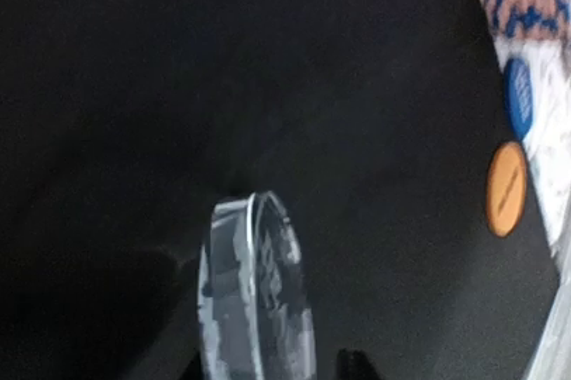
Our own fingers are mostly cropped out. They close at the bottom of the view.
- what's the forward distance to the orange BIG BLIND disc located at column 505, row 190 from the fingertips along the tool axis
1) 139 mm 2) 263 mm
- 1
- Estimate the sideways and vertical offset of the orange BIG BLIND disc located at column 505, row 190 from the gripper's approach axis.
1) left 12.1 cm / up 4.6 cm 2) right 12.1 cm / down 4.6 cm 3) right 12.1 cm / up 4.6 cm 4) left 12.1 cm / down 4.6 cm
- 2
